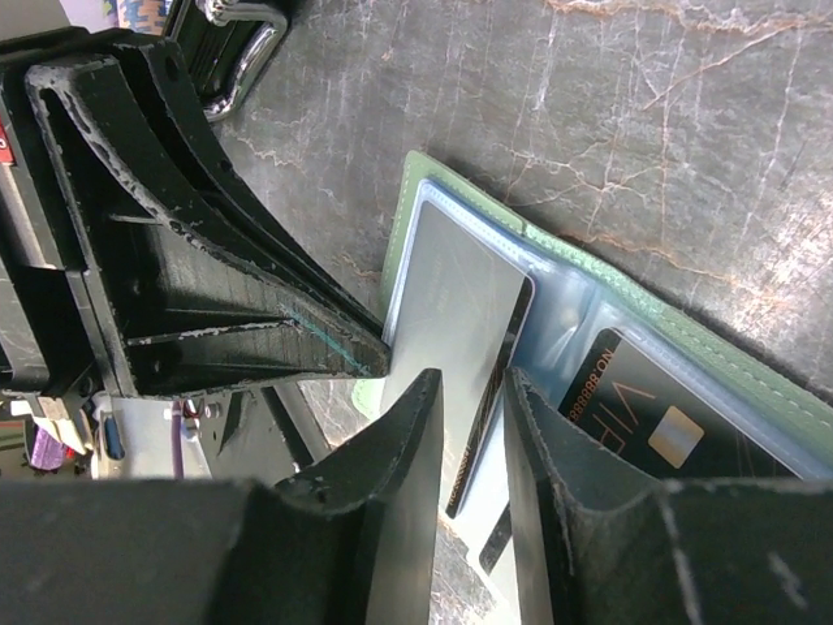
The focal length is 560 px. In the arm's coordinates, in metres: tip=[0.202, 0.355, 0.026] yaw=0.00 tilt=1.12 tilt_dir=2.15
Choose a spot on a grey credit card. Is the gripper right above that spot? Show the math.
Grey credit card: at (466, 293)
Where the gripper would land: (517, 373)
Offset right in the picture ≈ -0.011 m
Offset up in the picture ≈ 0.022 m
Picture right, in the arm's axes = (cos(yaw), sin(yaw)) = (cos(0.00), sin(0.00)) = (1.000, 0.000)
Picture up, in the arm's axes = (-sin(yaw), cos(yaw)) = (0.000, 1.000)
Move = offset right × picture right + offset up × picture up = -0.011 × (1.000, 0.000) + 0.022 × (0.000, 1.000) = (-0.011, 0.022) m
Goal = tip + move = (0.202, 0.355) + (-0.011, 0.022) = (0.191, 0.377) m
Length of the move = √((-0.011)² + 0.022²) = 0.025 m
Lined up (within 0.02 m)? 0.025 ≥ 0.02, so no
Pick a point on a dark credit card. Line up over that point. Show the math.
Dark credit card: at (628, 402)
Where the gripper would land: (517, 373)
Offset right in the picture ≈ 0.041 m
Offset up in the picture ≈ -0.002 m
Picture right, in the arm's axes = (cos(yaw), sin(yaw)) = (cos(0.00), sin(0.00)) = (1.000, 0.000)
Picture up, in the arm's axes = (-sin(yaw), cos(yaw)) = (0.000, 1.000)
Move = offset right × picture right + offset up × picture up = 0.041 × (1.000, 0.000) + (-0.002) × (0.000, 1.000) = (0.041, -0.002) m
Goal = tip + move = (0.202, 0.355) + (0.041, -0.002) = (0.243, 0.353) m
Length of the move = √(0.041² + (-0.002)²) = 0.041 m
Lined up to begin with (within 0.02 m)? 0.041 ≥ 0.02, so no
